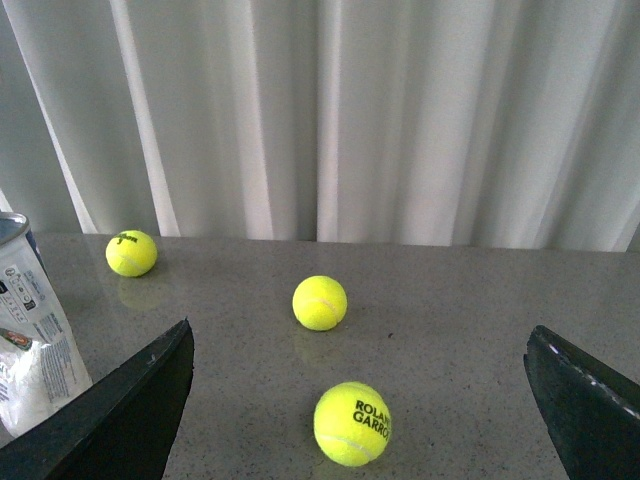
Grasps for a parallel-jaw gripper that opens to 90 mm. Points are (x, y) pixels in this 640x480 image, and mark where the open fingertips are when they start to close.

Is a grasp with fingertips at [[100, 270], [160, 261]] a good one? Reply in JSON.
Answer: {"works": false, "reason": "misses"}

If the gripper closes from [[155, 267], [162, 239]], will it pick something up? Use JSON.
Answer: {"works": false, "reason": "slips"}

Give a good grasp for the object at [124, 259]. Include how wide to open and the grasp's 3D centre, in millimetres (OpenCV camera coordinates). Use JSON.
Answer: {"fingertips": [[102, 257], [161, 248]], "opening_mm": 84, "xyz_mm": [-286, 12, 604]}

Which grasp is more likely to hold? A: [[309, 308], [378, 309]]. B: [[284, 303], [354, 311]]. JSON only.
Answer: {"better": "B", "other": "finger_hits_object"}

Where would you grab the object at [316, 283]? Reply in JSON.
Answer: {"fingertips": [[286, 304], [352, 308]]}

